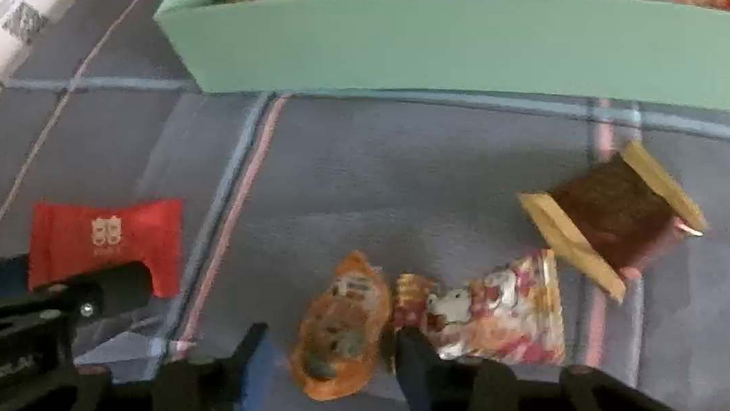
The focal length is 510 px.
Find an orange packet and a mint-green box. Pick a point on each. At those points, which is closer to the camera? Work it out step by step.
Orange packet: pixel (341, 345), depth ≈ 14.0 cm
Mint-green box: pixel (483, 51), depth ≈ 19.7 cm
Comparison: 14.0 < 19.7
Answer: orange packet
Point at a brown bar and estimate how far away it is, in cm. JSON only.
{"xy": [615, 214], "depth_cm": 17.0}
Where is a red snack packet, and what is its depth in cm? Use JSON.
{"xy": [106, 242], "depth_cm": 20.5}
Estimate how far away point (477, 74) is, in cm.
21.1
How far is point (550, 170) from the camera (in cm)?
19.3
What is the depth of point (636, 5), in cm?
15.4
